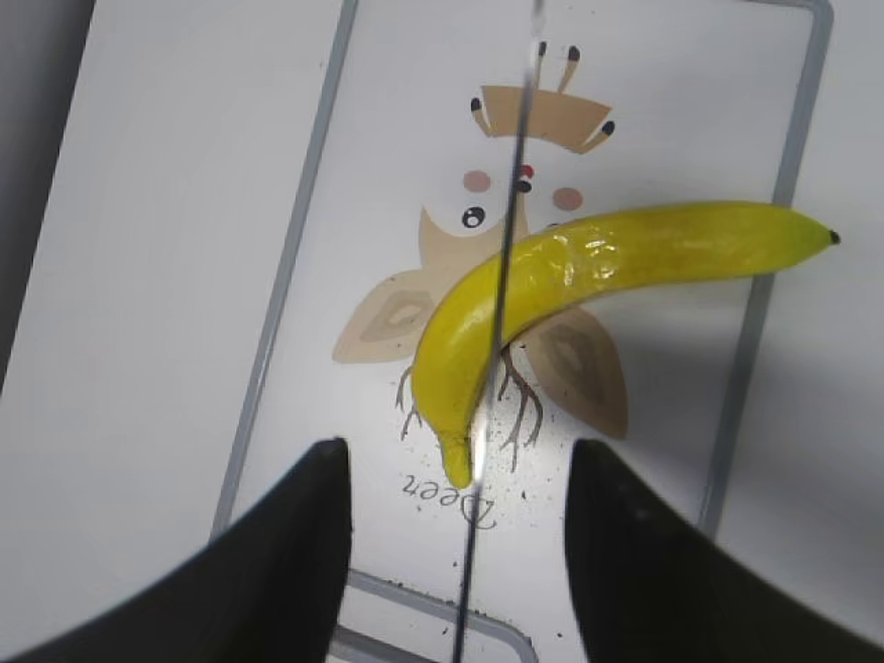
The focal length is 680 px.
Is the gripper currently to the right of the banana, so that it must move left?

Nope.

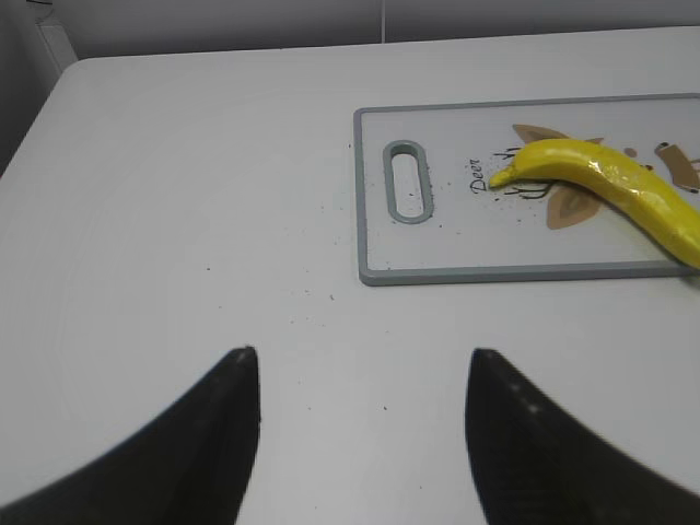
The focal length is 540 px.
Is the gripper currently to the right of the banana, so that it must move left?

Nope.

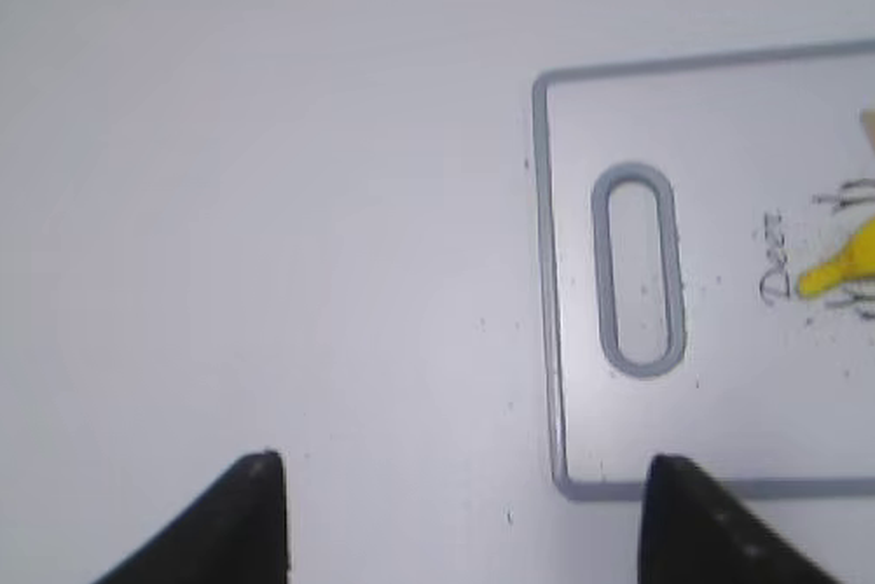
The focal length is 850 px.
Is the gripper currently to the right of the cutting board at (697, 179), so that it must move left?

Nope.

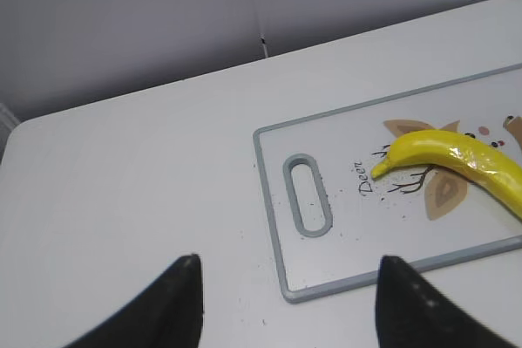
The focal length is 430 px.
Is the gripper currently to the right of the banana, so that it must move left?

Nope.

